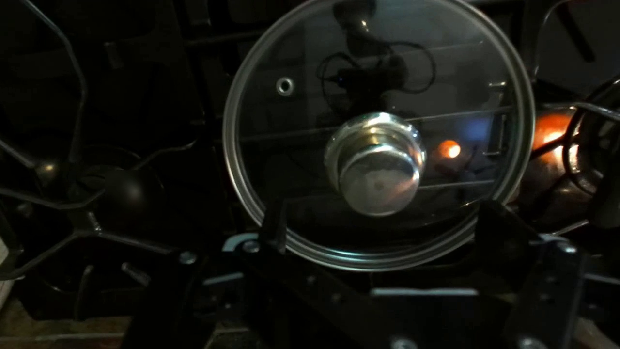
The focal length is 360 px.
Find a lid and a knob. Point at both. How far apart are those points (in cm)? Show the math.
Lid: at (379, 110), depth ≈ 23.6 cm
Knob: at (375, 153), depth ≈ 20.1 cm
Offset across the image ≈ 3.2 cm
Depth offset = 23.6 − 20.1 = 3.5 cm
Total distance = √(offset across the image² + depth offset²) = √(3.2² + 3.5²) = 4.7 cm
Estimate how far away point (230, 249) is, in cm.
11.7
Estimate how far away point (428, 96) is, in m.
0.230
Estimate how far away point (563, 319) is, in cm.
7.7
